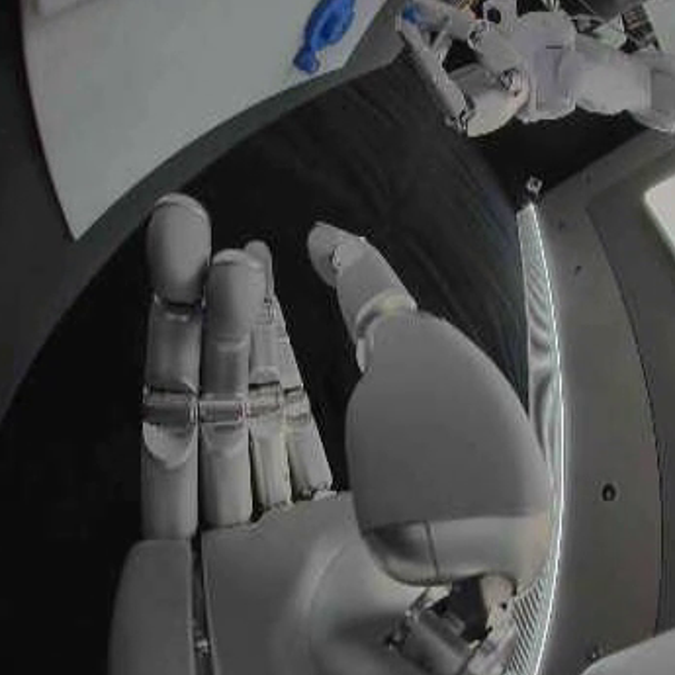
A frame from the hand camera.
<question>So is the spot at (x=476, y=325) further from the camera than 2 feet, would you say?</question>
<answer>Yep.</answer>
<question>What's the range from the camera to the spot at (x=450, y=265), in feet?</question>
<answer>4.4 feet.</answer>
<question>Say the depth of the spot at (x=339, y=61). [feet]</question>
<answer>1.0 feet.</answer>
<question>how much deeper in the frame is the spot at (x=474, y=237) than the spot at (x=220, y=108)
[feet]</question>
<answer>4.9 feet.</answer>
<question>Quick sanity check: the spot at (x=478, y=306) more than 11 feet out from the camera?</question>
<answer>Nope.</answer>
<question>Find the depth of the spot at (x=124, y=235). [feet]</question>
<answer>0.6 feet.</answer>
